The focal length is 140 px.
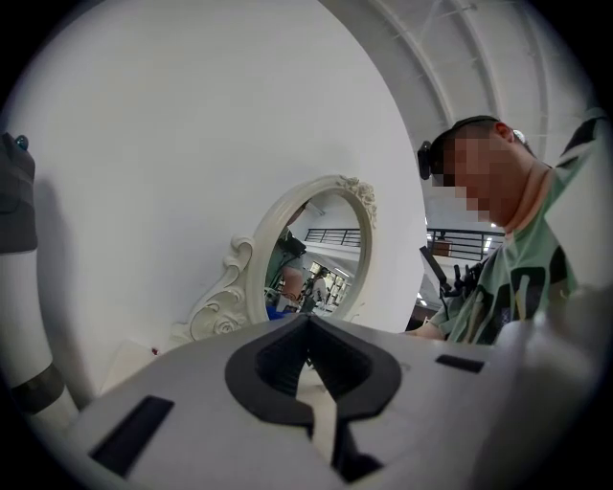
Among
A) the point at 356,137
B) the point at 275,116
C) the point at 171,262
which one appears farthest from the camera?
the point at 356,137

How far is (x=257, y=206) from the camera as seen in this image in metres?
0.364

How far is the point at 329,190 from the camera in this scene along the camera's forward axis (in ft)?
1.552

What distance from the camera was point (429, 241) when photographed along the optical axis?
3.393 metres

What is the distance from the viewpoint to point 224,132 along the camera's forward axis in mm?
288

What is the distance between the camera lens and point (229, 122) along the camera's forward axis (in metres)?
0.288

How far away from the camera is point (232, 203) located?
0.328 metres

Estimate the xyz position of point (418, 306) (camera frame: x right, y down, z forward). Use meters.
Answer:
(4.931, 2.713, 5.174)

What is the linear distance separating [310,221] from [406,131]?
5.068 feet

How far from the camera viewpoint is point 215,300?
305 mm

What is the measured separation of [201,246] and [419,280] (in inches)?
78.87

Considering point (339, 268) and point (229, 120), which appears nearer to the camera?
point (229, 120)

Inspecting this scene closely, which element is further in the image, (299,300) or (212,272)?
(299,300)

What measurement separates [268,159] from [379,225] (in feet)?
2.001

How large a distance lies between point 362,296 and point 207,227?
65.6 cm

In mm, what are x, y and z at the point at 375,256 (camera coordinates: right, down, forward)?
(335, 51, 655)

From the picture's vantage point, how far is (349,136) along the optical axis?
1.775ft
